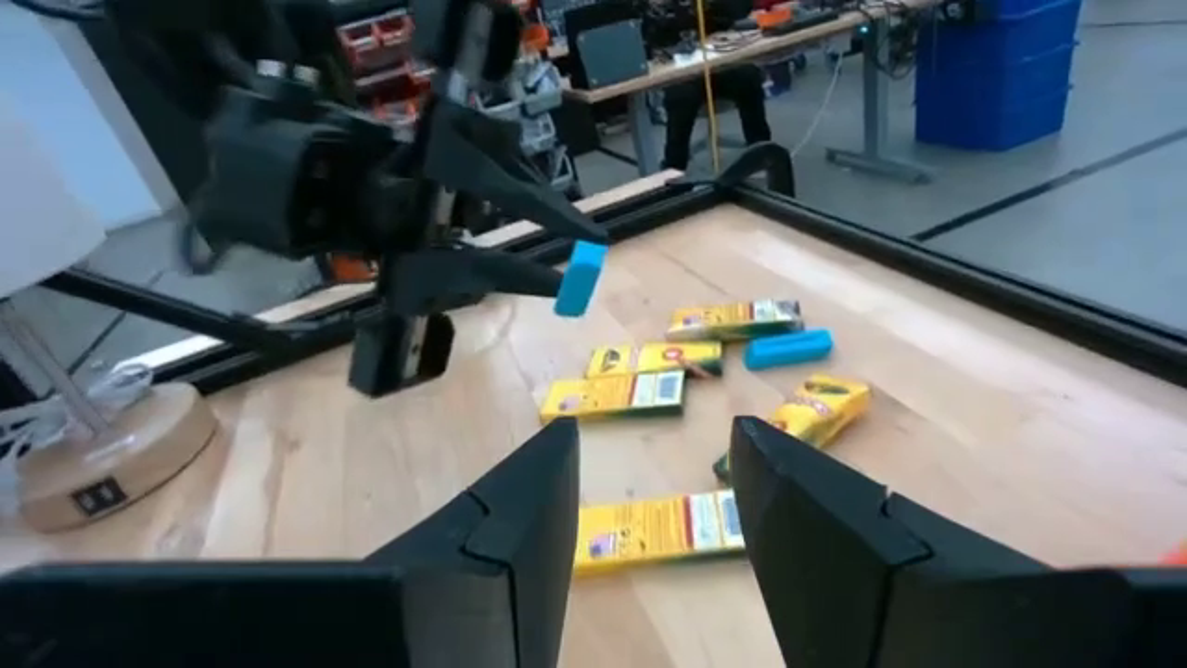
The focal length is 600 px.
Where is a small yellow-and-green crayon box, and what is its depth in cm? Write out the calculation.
Position in the image: (616, 360)
Endpoints: (592, 359), (722, 359)
Span in pixels = 722 - 592 = 130 px
True span ~ 9.6 cm
Depth = focal length * true span / span in pixels = 600 * 9.6 / 130 = 44.3 cm
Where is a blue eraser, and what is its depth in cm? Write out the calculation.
Position in the image: (587, 260)
Endpoints: (567, 316), (592, 244)
Span in pixels = sqrt((592 - 567)**2 + (316 - 244)**2) = 76 px
True span ~ 3.1 cm
Depth = focal length * true span / span in pixels = 600 * 3.1 / 76 = 24.5 cm
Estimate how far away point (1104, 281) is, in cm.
179.1
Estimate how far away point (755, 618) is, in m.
0.26
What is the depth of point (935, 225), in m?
2.33
